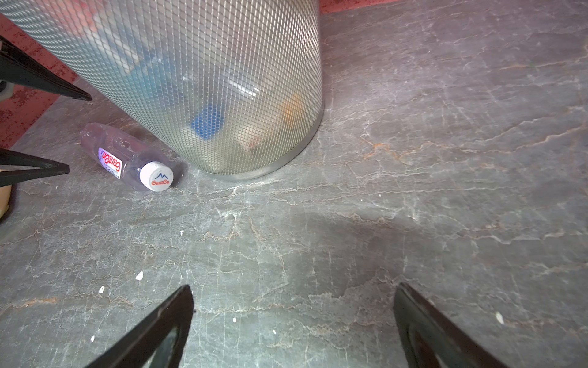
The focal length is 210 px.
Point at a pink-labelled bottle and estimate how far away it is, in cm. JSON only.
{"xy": [137, 164], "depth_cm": 25.2}
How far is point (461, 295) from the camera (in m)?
0.156
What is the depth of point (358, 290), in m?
0.174
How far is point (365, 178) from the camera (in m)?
0.220
